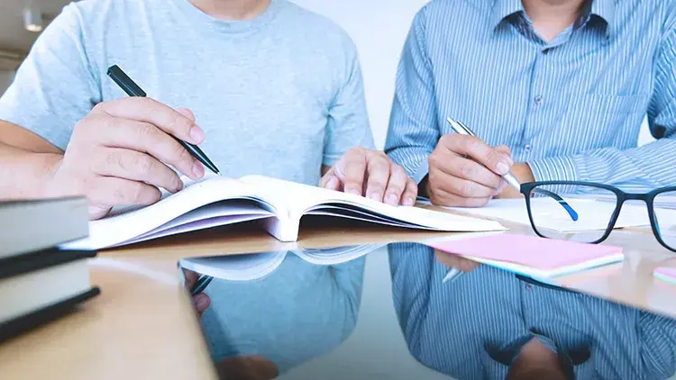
Q: In the real world, how long is the pink notepad at (533, 253)?
A: 13.7 cm
Q: How long is the open book at (264, 208) please?
A: 34.6 cm
Q: So how far away from us is the open book at (264, 208) in this picture?
A: 61.8 cm
